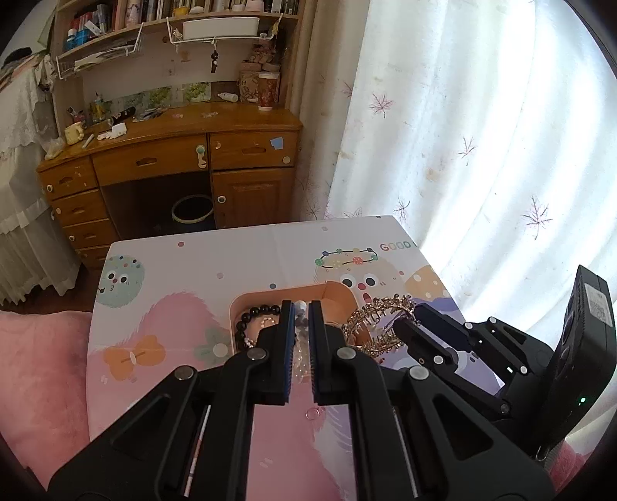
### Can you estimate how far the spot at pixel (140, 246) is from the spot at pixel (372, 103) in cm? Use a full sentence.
Between the spot at pixel (372, 103) and the spot at pixel (140, 246), the distance is 59.9 centimetres.

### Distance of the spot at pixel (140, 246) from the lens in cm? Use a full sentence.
The distance between the lens and the spot at pixel (140, 246) is 39.4 centimetres.

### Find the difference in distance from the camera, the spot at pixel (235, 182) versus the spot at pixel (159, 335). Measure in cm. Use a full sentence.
Along the viewing axis, the spot at pixel (235, 182) lies beyond the spot at pixel (159, 335) by 61.2 centimetres.

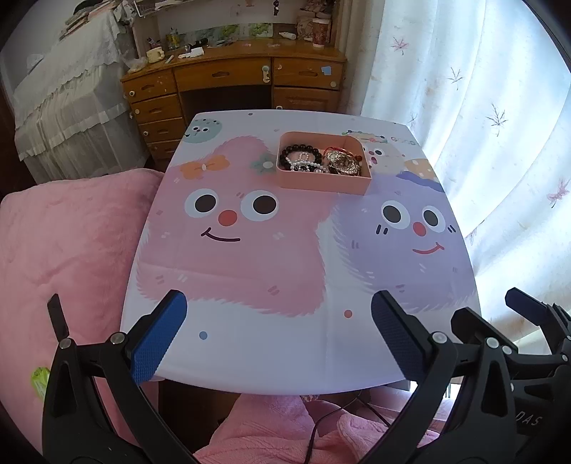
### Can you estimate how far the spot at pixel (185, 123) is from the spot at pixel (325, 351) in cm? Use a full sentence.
Between the spot at pixel (325, 351) and the spot at pixel (185, 123), the distance is 127.1 centimetres.

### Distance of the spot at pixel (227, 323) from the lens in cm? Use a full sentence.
The distance between the lens and the spot at pixel (227, 323) is 28.7 centimetres.

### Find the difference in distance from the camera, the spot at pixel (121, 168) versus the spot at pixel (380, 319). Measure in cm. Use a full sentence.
Along the viewing axis, the spot at pixel (121, 168) lies beyond the spot at pixel (380, 319) by 104.3 centimetres.

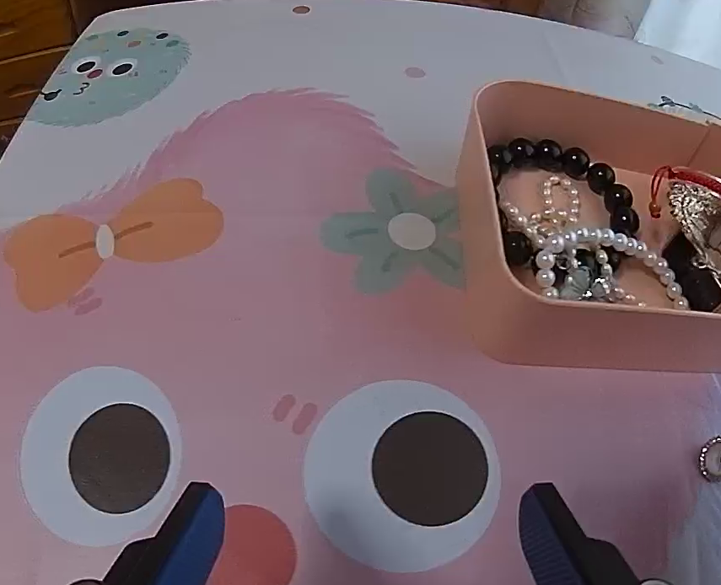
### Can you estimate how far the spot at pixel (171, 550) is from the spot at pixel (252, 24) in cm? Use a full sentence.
Between the spot at pixel (252, 24) and the spot at pixel (171, 550), the distance is 34.4 centimetres.

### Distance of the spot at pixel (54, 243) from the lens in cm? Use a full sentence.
The distance between the lens and the spot at pixel (54, 243) is 21.6 centimetres.

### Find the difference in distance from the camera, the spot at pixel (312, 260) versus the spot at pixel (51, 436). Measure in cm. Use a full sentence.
Along the viewing axis, the spot at pixel (312, 260) lies beyond the spot at pixel (51, 436) by 4.9 centimetres.

